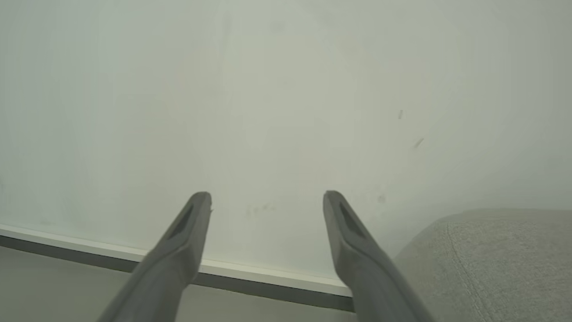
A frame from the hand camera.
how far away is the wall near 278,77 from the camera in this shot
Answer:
40 centimeters
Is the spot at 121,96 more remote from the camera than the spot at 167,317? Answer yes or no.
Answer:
yes
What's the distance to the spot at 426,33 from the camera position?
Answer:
35 centimeters
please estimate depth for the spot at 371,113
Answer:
39 centimeters
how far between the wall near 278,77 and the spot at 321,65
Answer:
6 centimeters
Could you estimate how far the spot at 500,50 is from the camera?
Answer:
34 centimeters
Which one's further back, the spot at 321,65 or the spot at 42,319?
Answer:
the spot at 42,319
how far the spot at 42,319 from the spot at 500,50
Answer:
84 centimeters
